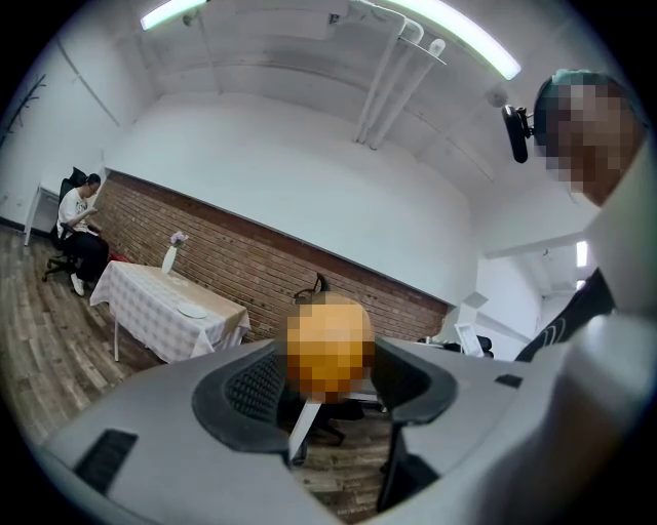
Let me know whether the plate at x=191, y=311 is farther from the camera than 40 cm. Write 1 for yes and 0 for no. 1
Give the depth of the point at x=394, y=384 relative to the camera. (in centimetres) Its depth is about 6.4 cm.
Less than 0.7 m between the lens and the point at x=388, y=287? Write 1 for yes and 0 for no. 0
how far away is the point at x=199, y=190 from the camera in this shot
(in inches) It's roughly 45.6 in from the lens.
